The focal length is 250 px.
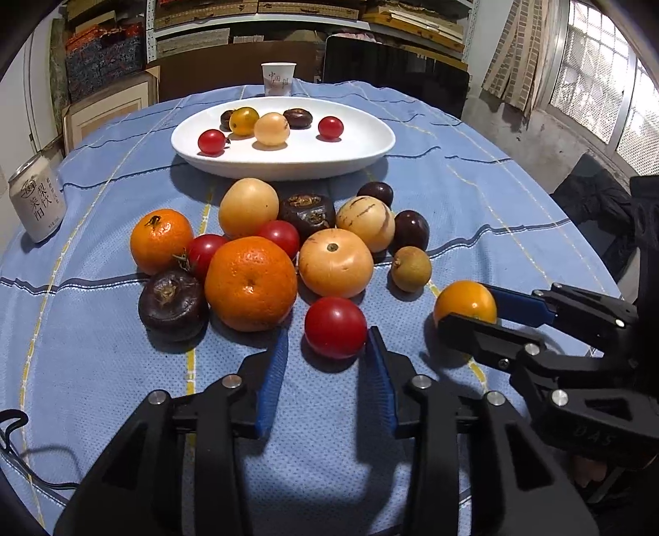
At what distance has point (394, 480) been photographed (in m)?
0.085

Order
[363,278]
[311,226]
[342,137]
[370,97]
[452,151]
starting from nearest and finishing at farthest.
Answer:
1. [363,278]
2. [311,226]
3. [342,137]
4. [452,151]
5. [370,97]

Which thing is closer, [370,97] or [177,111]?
[177,111]

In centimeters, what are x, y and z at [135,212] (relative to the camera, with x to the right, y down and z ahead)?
(-17.5, -5.4, 18.0)

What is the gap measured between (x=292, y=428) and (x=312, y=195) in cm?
15.2

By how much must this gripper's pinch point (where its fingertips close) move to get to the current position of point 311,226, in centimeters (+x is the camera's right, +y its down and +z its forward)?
(-0.9, -6.4, 3.2)

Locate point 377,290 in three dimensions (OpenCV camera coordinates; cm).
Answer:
(3.3, 1.2, 15.8)

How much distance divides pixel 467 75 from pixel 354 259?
72.88 inches

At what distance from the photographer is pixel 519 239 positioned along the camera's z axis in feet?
0.723

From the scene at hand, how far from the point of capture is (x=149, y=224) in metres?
0.123

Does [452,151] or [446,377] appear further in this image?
[452,151]

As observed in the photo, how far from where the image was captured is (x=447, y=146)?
14.08 inches

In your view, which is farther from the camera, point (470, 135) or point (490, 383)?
point (470, 135)

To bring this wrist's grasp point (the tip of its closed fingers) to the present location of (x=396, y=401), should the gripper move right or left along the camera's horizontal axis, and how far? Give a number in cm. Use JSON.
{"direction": "right", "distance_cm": 2.3}

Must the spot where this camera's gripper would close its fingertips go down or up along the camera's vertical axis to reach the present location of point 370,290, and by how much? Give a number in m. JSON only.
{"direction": "up", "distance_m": 0.023}

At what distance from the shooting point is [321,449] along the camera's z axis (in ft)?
0.311

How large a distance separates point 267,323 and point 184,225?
3.28 inches

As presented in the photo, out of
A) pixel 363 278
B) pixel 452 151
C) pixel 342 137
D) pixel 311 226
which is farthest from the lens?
pixel 452 151

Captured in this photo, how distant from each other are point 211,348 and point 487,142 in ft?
1.880

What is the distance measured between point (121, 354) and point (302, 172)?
180mm

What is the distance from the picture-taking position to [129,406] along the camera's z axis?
0.293ft

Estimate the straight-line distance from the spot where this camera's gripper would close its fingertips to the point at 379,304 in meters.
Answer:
0.042

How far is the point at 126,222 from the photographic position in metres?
0.172

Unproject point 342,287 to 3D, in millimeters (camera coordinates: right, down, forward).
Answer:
(8, 8, 132)

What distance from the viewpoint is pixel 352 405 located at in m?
0.111

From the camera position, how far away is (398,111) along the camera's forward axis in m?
0.464

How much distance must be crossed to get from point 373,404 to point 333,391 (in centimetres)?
2.1
